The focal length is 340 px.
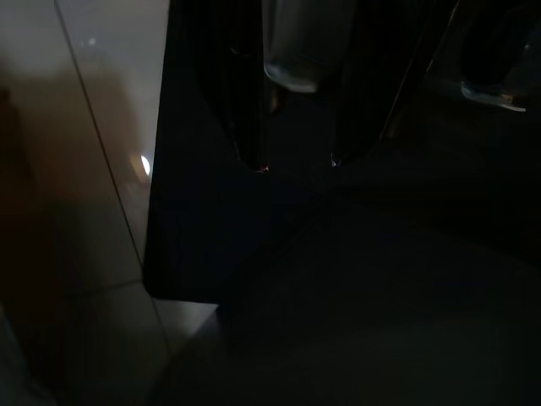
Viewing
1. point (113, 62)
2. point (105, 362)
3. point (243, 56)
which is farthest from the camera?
point (105, 362)

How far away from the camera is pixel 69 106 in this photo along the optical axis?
0.60 m

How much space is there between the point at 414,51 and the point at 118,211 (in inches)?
26.02

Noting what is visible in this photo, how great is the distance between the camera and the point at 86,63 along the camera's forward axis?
1.953ft

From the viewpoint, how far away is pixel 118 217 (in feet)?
2.12

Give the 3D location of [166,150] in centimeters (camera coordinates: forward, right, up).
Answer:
(62.7, -19.2, 10.9)

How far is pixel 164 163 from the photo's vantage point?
630mm

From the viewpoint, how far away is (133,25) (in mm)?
592

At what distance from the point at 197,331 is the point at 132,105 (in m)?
0.46

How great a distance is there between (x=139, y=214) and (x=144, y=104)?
0.21 m

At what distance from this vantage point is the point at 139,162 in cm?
62.8

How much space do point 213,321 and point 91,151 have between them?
15.89 inches

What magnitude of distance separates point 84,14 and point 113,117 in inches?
7.12

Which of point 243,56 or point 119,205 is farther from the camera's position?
point 119,205

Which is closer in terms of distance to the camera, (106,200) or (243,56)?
(243,56)

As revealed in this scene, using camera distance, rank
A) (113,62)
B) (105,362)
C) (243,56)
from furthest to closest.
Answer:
(105,362) > (113,62) > (243,56)

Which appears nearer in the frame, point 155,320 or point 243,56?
point 243,56

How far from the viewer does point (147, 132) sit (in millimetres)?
620

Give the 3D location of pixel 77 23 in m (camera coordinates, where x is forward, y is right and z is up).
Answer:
(0.585, -0.338, 0.327)

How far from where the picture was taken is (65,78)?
59.6cm

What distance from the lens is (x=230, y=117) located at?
7.9 centimetres

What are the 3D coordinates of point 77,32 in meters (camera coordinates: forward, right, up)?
(0.587, -0.339, 0.312)

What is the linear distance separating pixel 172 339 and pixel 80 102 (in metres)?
0.49
